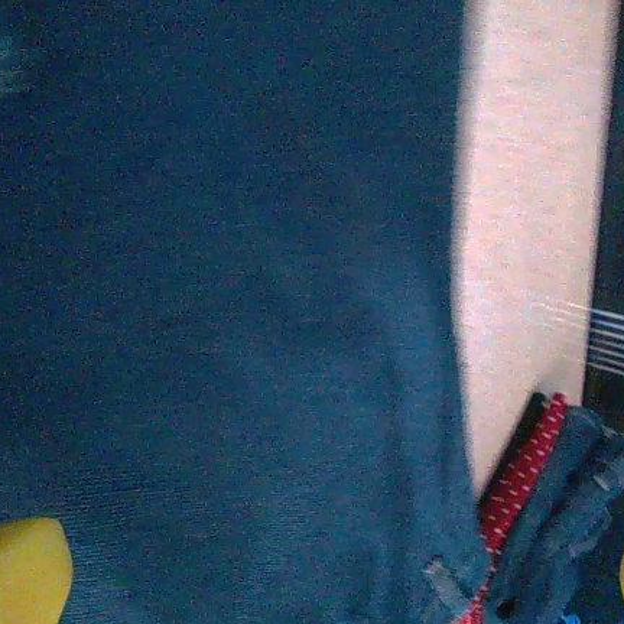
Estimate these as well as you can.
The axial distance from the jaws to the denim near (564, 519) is 293 millimetres.
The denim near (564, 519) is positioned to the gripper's right.
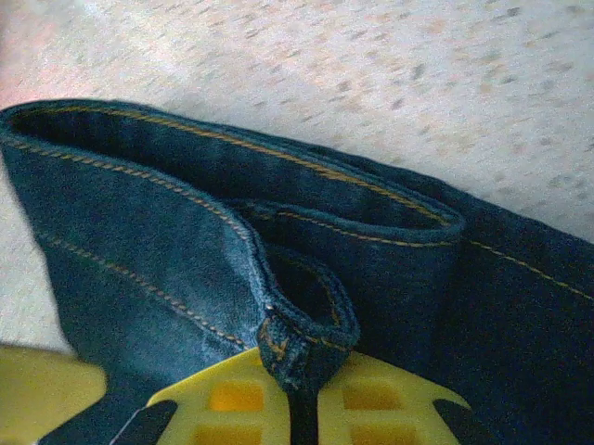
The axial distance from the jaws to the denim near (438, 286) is 19 millimetres.
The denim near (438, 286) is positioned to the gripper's right.
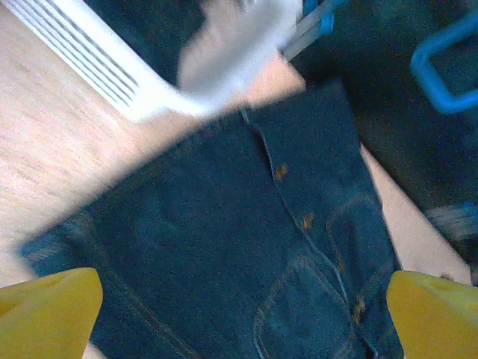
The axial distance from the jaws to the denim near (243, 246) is 171 millimetres.
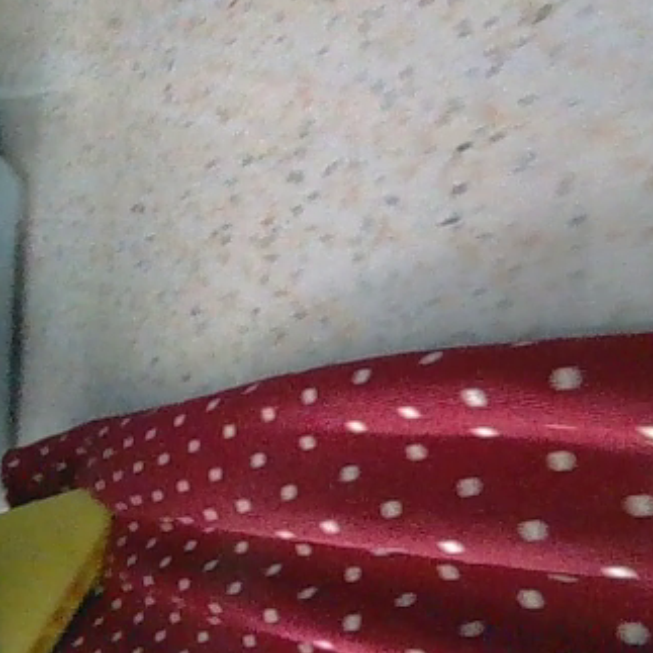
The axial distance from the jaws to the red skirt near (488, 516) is 24 millimetres.
